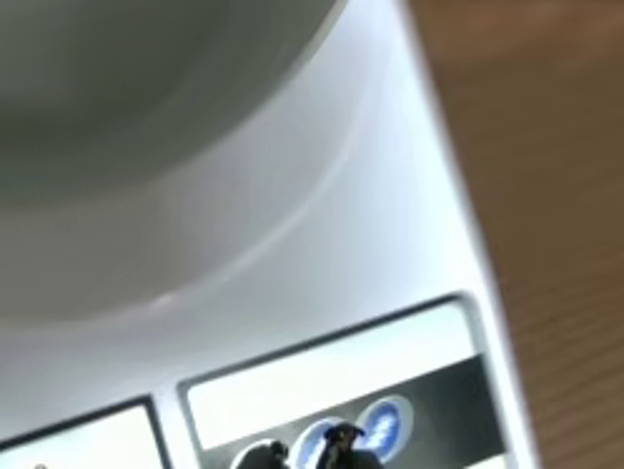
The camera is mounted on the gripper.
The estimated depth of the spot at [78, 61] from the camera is 0.156 meters.
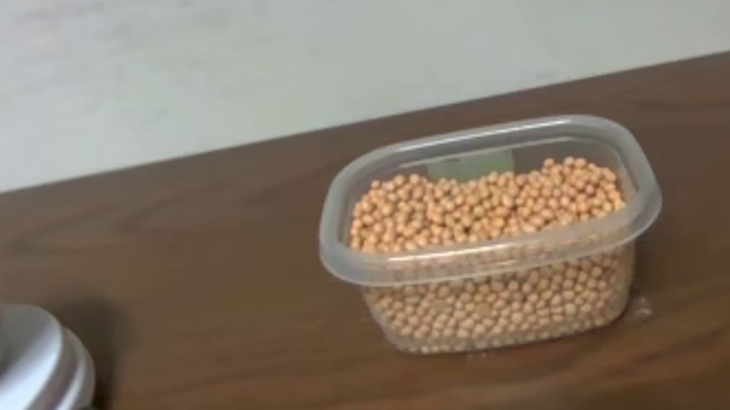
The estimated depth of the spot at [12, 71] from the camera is 0.621 meters.
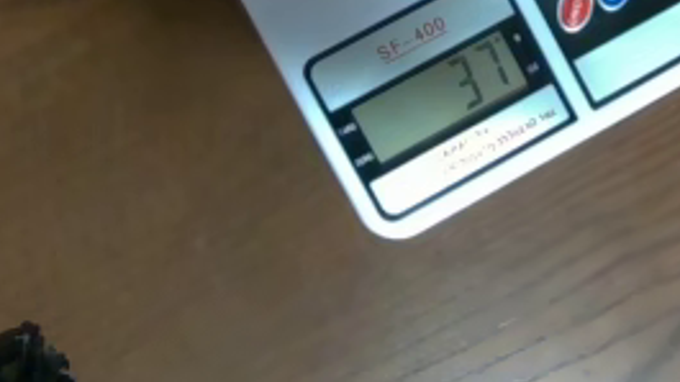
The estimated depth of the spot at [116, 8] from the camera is 0.279 meters.
